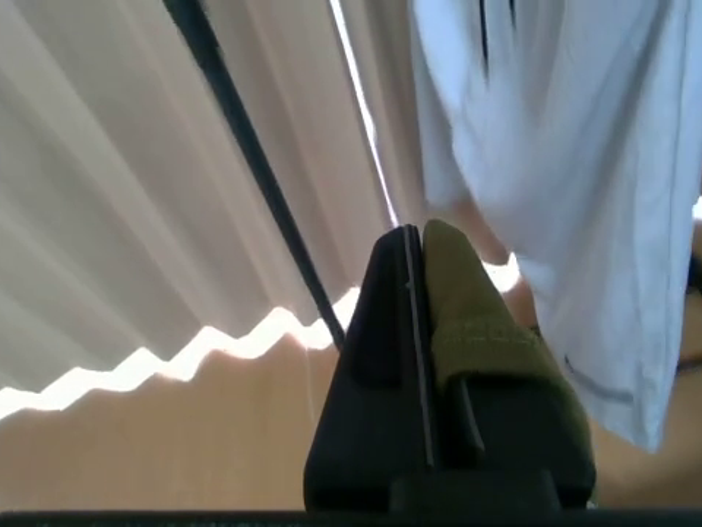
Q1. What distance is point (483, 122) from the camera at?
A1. Around 55.8 centimetres.

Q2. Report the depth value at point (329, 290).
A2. Around 110.9 centimetres.

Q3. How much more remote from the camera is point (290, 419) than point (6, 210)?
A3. Around 15.3 centimetres.

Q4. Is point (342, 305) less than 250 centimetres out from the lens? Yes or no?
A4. Yes.

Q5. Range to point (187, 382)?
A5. Around 118.5 centimetres.

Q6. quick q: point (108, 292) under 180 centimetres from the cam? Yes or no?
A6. Yes.

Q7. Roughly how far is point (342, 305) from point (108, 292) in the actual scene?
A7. Around 50.6 centimetres.

